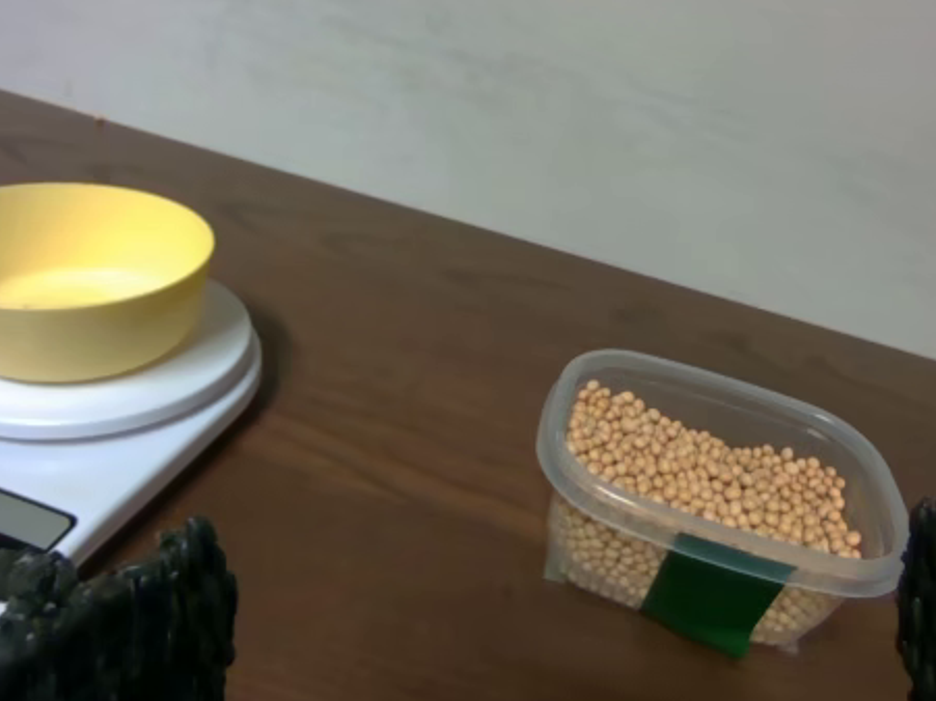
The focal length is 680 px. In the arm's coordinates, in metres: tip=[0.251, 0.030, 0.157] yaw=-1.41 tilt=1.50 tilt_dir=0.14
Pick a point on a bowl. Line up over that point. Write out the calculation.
Bowl: pixel (48, 270)
Going straight down, the gripper lands: below the image
Gap right in the image ~ -0.234 m
Gap up in the image ~ 0.241 m
Image right, in the arm's axes = (cos(yaw), sin(yaw)) = (cos(-1.41), sin(-1.41)) = (0.160, -0.987)
Image up, in the arm's axes = (-sin(yaw), cos(yaw)) = (0.987, 0.160)
Move = gap right * image right + gap up * image up = -0.234 * (0.160, -0.987) + 0.241 * (0.987, 0.160) = (0.200, 0.270) m
Target = tip + move = (0.251, 0.030) + (0.200, 0.270) = (0.451, 0.300) m
Distance to move = sqrt(0.200**2 + 0.270**2) = 0.336 m
Lined up before the move (within 0.02 m)? 0.336 >= 0.02, so no
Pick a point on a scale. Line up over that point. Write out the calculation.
Scale: pixel (34, 463)
Going straight down, the gripper lands: below the image
Gap right in the image ~ -0.182 m
Gap up in the image ~ 0.143 m
Image right, in the arm's axes = (cos(yaw), sin(yaw)) = (cos(-1.41), sin(-1.41)) = (0.160, -0.987)
Image up, in the arm's axes = (-sin(yaw), cos(yaw)) = (0.987, 0.160)
Move = gap right * image right + gap up * image up = -0.182 * (0.160, -0.987) + 0.143 * (0.987, 0.160) = (0.112, 0.203) m
Target = tip + move = (0.251, 0.030) + (0.112, 0.203) = (0.363, 0.233) m
Distance to move = sqrt(0.112**2 + 0.203**2) = 0.232 m
Lined up before the move (within 0.02 m)? 0.232 >= 0.02, so no
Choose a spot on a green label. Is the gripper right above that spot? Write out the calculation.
Green label: pixel (708, 600)
Going straight down, the gripper lands: below the image
Gap right in the image ~ 0.093 m
Gap up in the image ~ 0.126 m
Image right, in the arm's axes = (cos(yaw), sin(yaw)) = (cos(-1.41), sin(-1.41)) = (0.160, -0.987)
Image up, in the arm's axes = (-sin(yaw), cos(yaw)) = (0.987, 0.160)
Move = gap right * image right + gap up * image up = 0.093 * (0.160, -0.987) + 0.126 * (0.987, 0.160) = (0.139, -0.072) m
Target = tip + move = (0.251, 0.030) + (0.139, -0.072) = (0.390, -0.042) m
Distance to move = sqrt(0.139**2 + (-0.072)**2) = 0.157 m
Lined up (within 0.02 m)? 0.157 >= 0.02, so no
